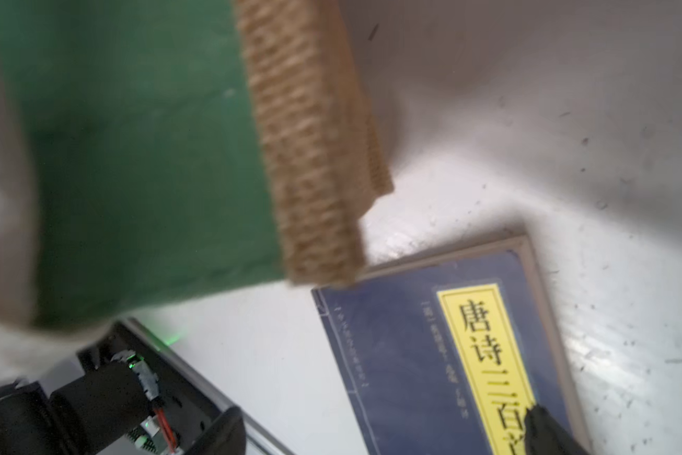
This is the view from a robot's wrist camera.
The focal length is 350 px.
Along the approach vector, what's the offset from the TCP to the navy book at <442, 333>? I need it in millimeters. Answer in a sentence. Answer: Counting only the direction the gripper points, the navy book at <442, 333> is ahead of the jaw tips by 72 millimeters.
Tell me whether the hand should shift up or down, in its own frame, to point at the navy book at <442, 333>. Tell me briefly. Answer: It's down.
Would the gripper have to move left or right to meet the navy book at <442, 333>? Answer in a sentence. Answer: To grasp the navy book at <442, 333>, the jaws have to slide right.
